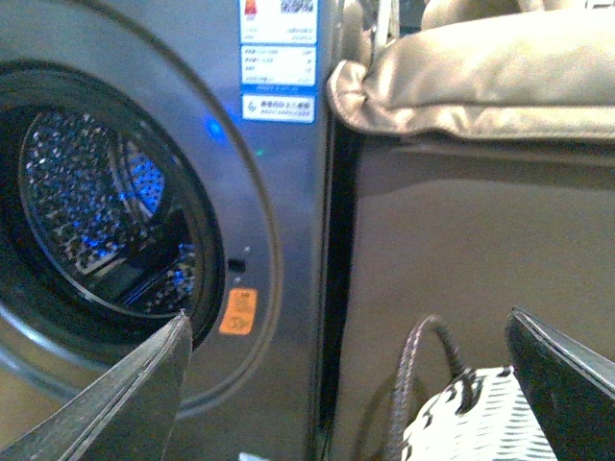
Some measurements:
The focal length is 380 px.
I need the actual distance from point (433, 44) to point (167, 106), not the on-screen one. 24.0 cm
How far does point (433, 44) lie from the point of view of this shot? 31.7 cm
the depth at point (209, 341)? 45.8 cm
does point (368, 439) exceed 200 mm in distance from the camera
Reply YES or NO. YES
